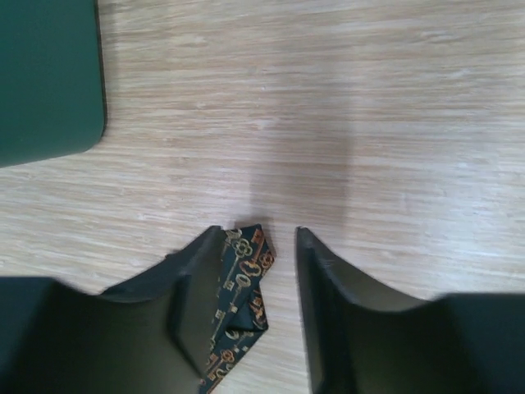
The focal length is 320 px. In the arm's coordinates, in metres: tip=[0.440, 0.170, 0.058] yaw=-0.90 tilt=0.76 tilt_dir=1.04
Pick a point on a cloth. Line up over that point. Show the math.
Cloth: pixel (239, 320)
Where the gripper would land: (281, 216)
Offset right in the image ≈ -0.026 m
Offset up in the image ≈ -0.070 m
Image right, in the arm's axes = (cos(yaw), sin(yaw)) = (cos(-0.90), sin(-0.90)) = (0.622, -0.783)
Image up, in the arm's axes = (-sin(yaw), cos(yaw)) = (0.783, 0.622)
Move = offset right × image right + offset up × image up = -0.026 × (0.622, -0.783) + (-0.070) × (0.783, 0.622) = (-0.071, -0.023) m
Goal = tip + move = (0.440, 0.170) + (-0.071, -0.023) = (0.369, 0.147) m
Distance to move = √((-0.071)² + (-0.023)²) = 0.075 m
Lined up to begin with (within 0.02 m)? 0.075 ≥ 0.02, so no
